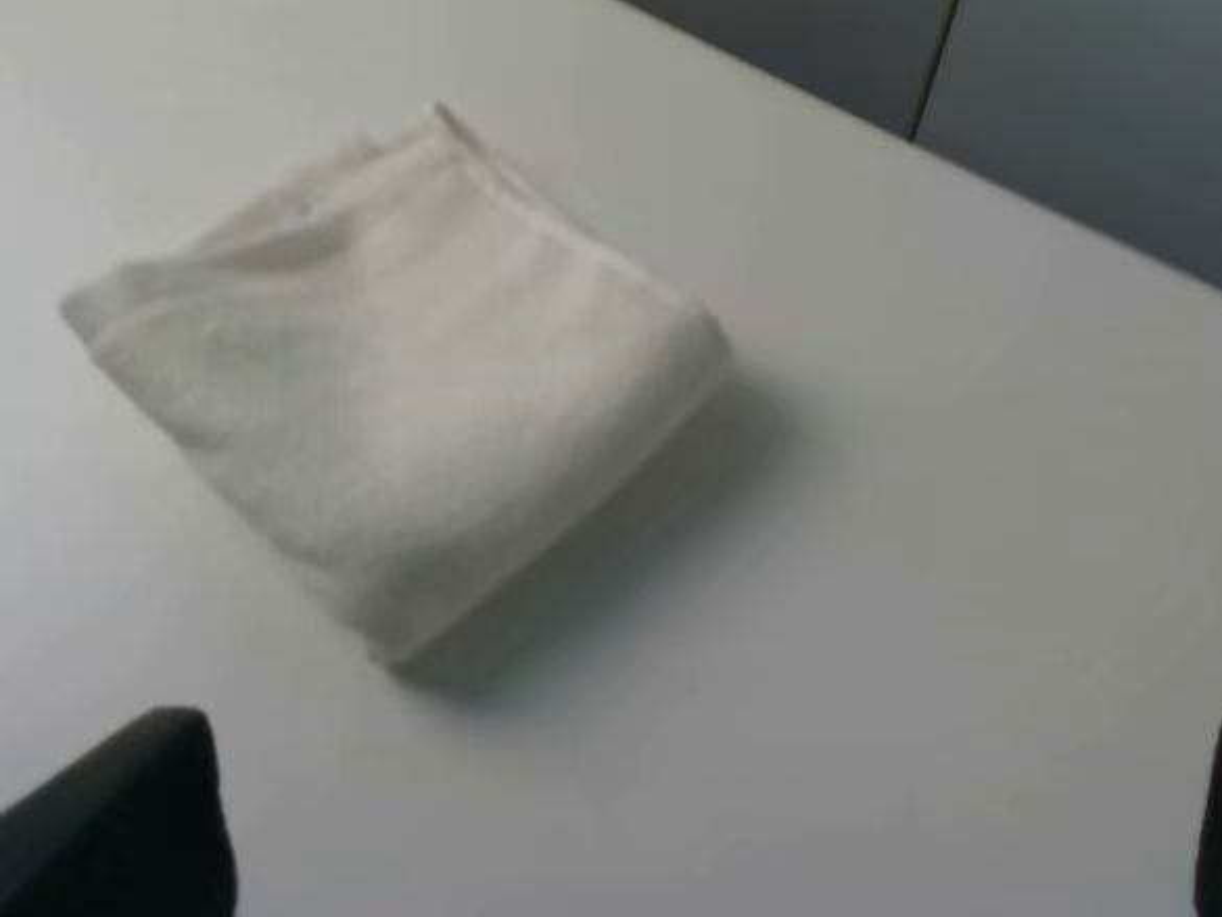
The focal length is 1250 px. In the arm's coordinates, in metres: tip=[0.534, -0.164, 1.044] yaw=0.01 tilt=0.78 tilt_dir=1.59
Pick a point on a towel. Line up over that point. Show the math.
Towel: pixel (395, 387)
Going straight down, the gripper lands at: (690, 887)
Error right in the image ≈ -0.098 m
Error up in the image ≈ 0.160 m
Image right, in the arm's axes = (cos(yaw), sin(yaw)) = (cos(0.01), sin(0.01)) = (1.000, 0.010)
Image up, in the arm's axes = (-sin(yaw), cos(yaw)) = (-0.010, 1.000)
Move = error right * image right + error up * image up = -0.098 * (1.000, 0.010) + 0.160 * (-0.010, 1.000) = (-0.100, 0.159) m
New position = tip + move = (0.534, -0.164) + (-0.100, 0.159) = (0.434, -0.005) m
Distance to move = sqrt((-0.100)^2 + 0.159^2) = 0.188 m
Lined up before the move (within 0.02 m)? 0.188 >= 0.02, so no
